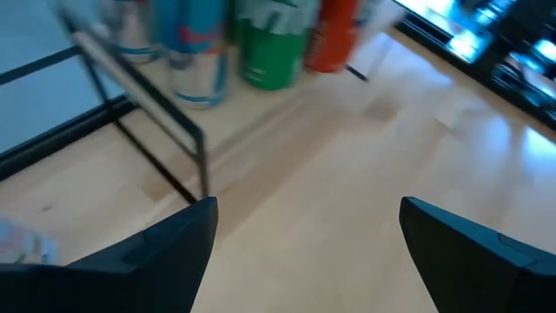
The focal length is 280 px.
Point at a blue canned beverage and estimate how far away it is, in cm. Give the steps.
Pixel: (192, 30)
Edge pixels: (167, 54), (225, 53)
Span in pixels = sqrt((225 - 167)**2 + (54 - 53)**2) = 58 px
True span ~ 4.4 cm
Depth = focal length * true span / span in pixels = 280 * 4.4 / 58 = 21.2 cm
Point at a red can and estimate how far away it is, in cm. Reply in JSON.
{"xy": [327, 39], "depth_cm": 28.0}
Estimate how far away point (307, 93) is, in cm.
50.9
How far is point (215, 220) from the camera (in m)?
0.103
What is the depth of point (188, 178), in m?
0.384
